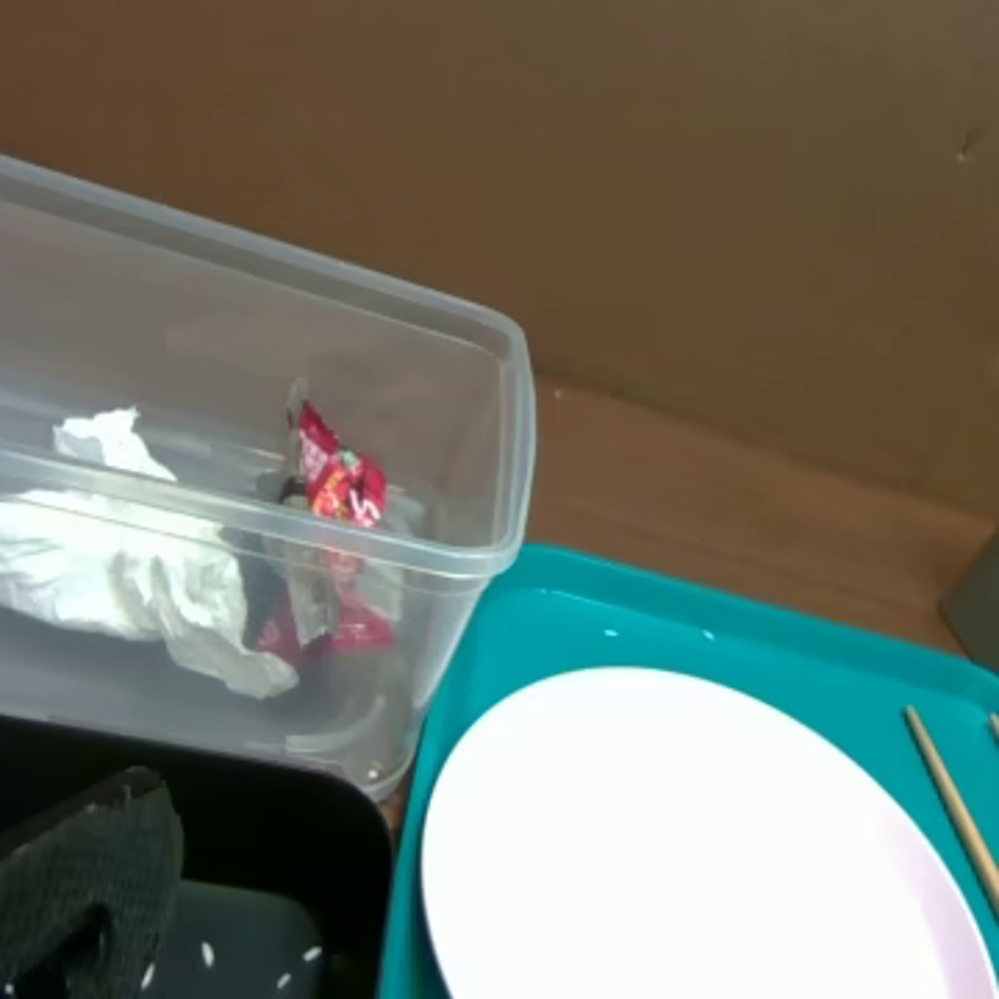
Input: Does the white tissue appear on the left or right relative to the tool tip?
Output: left
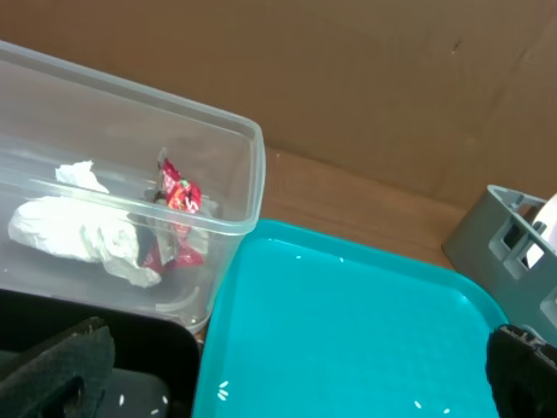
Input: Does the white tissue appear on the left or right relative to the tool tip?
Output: left
